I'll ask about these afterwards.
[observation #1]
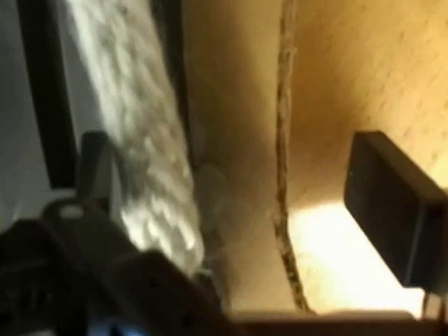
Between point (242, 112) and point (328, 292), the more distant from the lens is point (328, 292).
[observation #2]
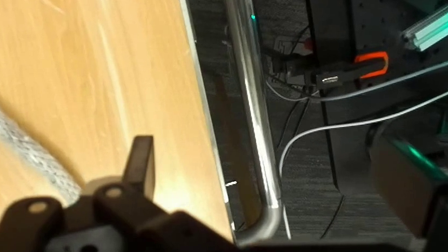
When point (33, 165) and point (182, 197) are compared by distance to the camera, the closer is point (33, 165).
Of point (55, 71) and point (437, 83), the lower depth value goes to point (55, 71).
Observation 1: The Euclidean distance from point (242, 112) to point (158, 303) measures 8.4 cm.
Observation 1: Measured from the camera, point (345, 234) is 23.2 cm away.
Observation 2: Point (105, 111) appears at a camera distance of 31.9 cm.
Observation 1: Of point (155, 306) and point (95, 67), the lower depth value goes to point (155, 306).
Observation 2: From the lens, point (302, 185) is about 151.0 cm away.
